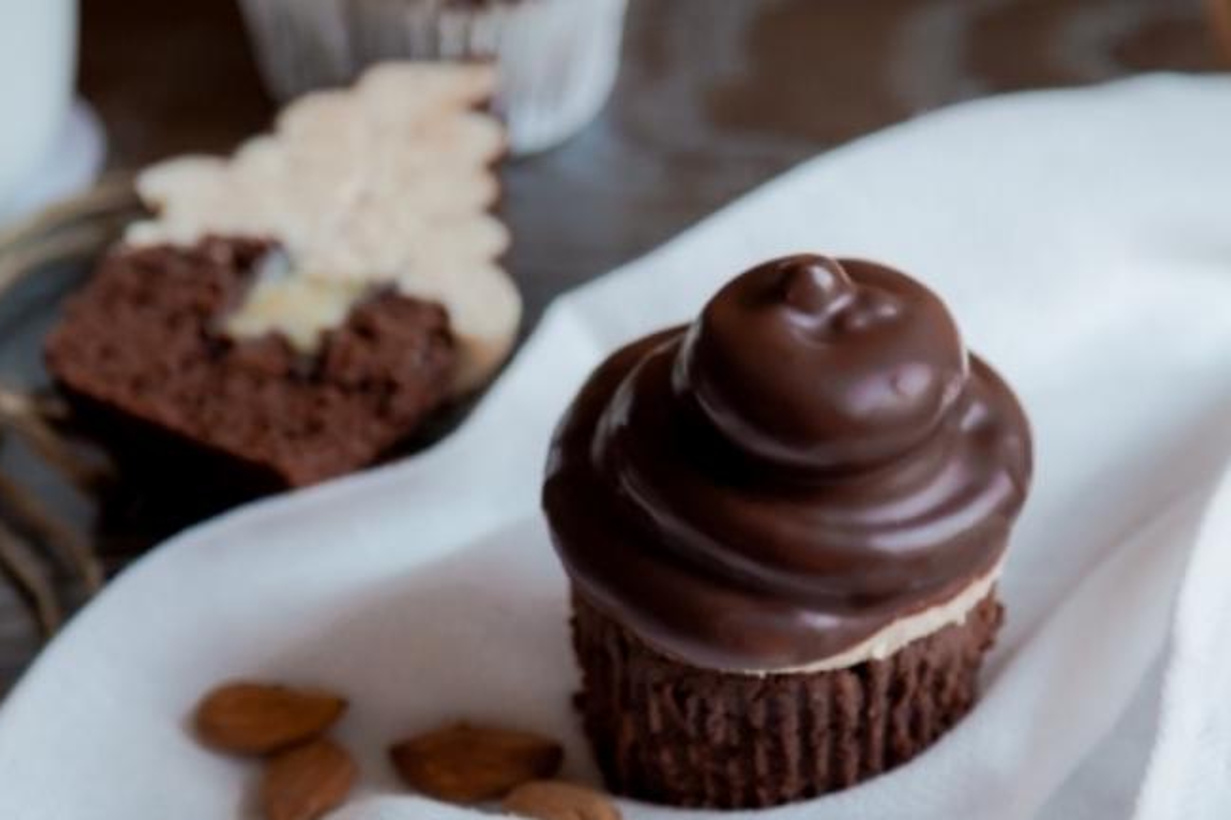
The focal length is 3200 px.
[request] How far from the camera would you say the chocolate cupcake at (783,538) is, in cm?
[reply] 38.7 cm, roughly.
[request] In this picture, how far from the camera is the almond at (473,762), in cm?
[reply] The depth is 43.2 cm.
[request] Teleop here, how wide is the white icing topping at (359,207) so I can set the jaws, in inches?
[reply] Around 2.3 in, I'd say.
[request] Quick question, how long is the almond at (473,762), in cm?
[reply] Best guess, 2.3 cm.
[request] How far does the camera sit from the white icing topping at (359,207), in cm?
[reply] 51.2 cm, roughly.
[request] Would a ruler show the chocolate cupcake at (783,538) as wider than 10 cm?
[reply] no
